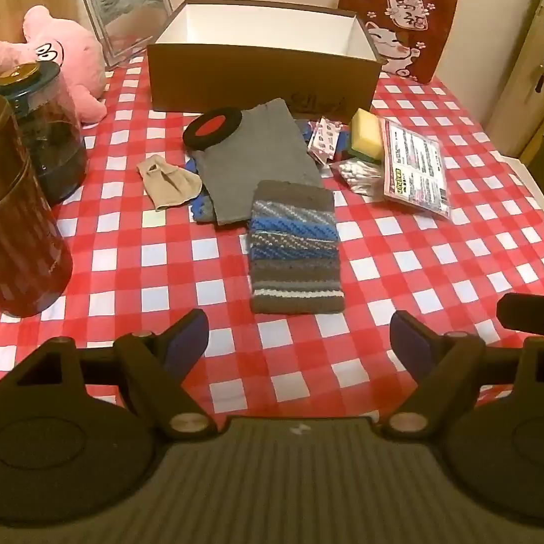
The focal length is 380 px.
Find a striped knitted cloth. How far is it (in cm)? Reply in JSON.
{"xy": [294, 251], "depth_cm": 38.5}
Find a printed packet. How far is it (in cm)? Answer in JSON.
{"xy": [416, 167], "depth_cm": 48.1}
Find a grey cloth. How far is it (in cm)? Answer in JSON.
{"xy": [256, 159], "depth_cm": 45.6}
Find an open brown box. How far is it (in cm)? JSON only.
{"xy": [260, 79], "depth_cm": 51.8}
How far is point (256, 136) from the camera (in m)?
0.48
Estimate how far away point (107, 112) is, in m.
0.53
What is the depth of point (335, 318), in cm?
36.0
